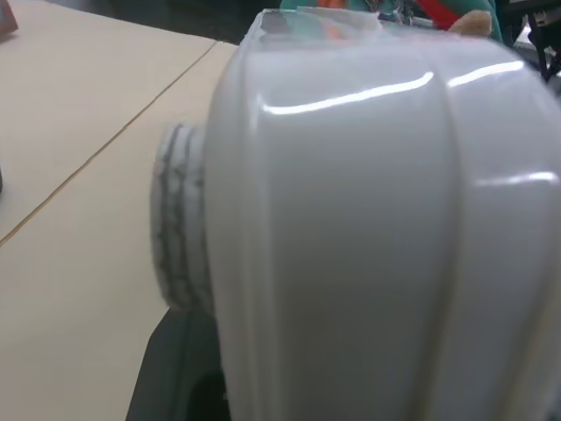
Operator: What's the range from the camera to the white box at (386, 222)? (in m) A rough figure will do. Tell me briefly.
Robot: Estimated at 0.05 m.
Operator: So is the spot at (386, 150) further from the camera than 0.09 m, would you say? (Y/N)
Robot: N
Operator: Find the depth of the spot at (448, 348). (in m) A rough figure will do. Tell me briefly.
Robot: Around 0.05 m.
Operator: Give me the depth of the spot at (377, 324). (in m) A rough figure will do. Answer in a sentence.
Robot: I'd say 0.05 m.
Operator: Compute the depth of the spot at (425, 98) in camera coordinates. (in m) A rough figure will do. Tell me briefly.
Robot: Depth: 0.05 m.
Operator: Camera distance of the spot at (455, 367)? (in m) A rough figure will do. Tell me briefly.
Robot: 0.05 m from the camera.
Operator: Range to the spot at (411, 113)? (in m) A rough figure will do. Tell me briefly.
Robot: Estimated at 0.05 m.
